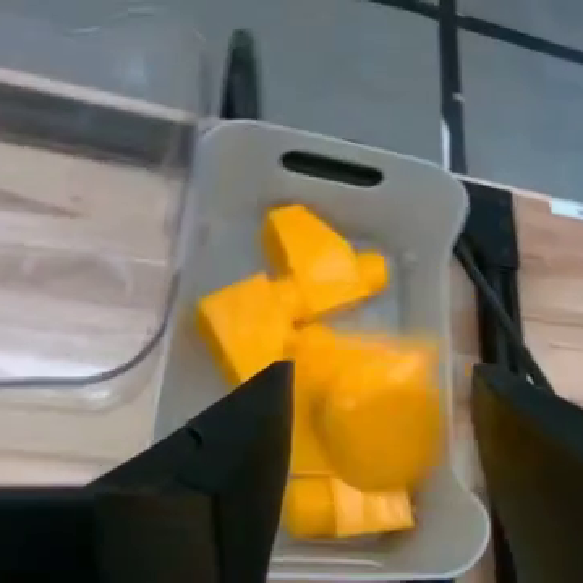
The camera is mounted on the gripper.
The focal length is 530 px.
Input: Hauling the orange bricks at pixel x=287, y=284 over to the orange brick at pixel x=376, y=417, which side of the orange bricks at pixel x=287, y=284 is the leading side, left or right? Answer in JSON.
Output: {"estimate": "right"}
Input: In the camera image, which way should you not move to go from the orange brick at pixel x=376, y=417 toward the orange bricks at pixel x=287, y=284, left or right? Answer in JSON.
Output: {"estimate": "right"}
